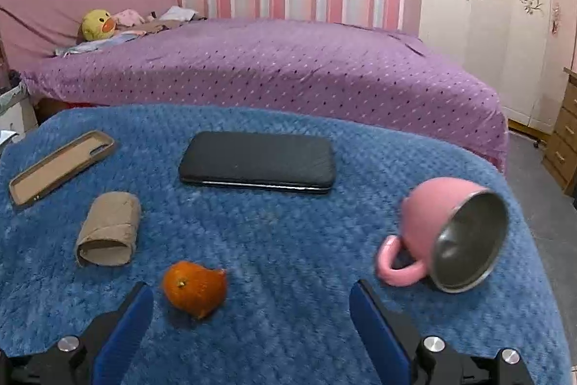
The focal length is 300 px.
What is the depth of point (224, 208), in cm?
26.2
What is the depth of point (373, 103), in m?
0.801
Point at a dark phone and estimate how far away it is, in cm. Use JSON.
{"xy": [225, 160], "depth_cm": 29.6}
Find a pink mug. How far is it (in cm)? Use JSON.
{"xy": [462, 241], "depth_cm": 19.0}
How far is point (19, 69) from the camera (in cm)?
111.9
